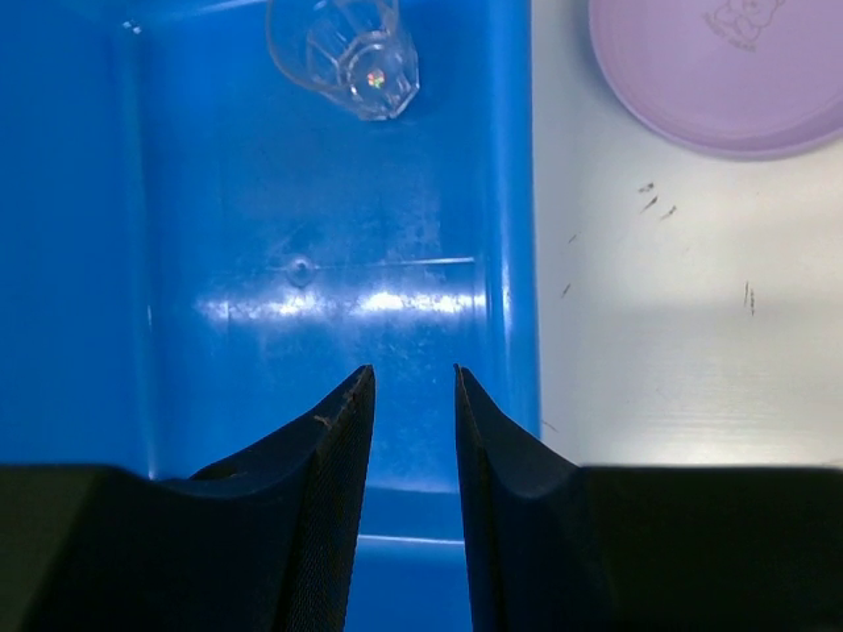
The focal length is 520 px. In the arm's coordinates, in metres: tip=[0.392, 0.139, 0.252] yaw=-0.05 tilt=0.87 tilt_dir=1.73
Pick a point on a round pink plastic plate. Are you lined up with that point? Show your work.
Round pink plastic plate: at (733, 78)
Where the gripper would land if lowered straight down: (507, 331)
Error right in the image ≈ 0.147 m
Error up in the image ≈ 0.167 m
Image right, in the arm's axes = (cos(yaw), sin(yaw)) = (cos(-0.05), sin(-0.05)) = (0.999, -0.050)
Image up, in the arm's axes = (-sin(yaw), cos(yaw)) = (0.050, 0.999)
Move = error right × image right + error up × image up = 0.147 × (0.999, -0.050) + 0.167 × (0.050, 0.999) = (0.155, 0.159) m
Target = tip + move = (0.392, 0.139) + (0.155, 0.159) = (0.547, 0.298) m
Length of the move = √(0.155² + 0.159²) = 0.222 m
Lined up (within 0.02 m)? 0.222 ≥ 0.02, so no
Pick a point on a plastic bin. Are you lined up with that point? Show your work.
Plastic bin: at (220, 242)
Where the gripper would land if lowered straight down: (507, 331)
Error right in the image ≈ -0.233 m
Error up in the image ≈ 0.069 m
Image right, in the arm's axes = (cos(yaw), sin(yaw)) = (cos(-0.05), sin(-0.05)) = (0.999, -0.050)
Image up, in the arm's axes = (-sin(yaw), cos(yaw)) = (0.050, 0.999)
Move = error right × image right + error up × image up = -0.233 × (0.999, -0.050) + 0.069 × (0.050, 0.999) = (-0.229, 0.081) m
Target = tip + move = (0.392, 0.139) + (-0.229, 0.081) = (0.163, 0.220) m
Length of the move = √((-0.229)² + 0.081²) = 0.243 m
Lined up (within 0.02 m)? 0.243 ≥ 0.02, so no
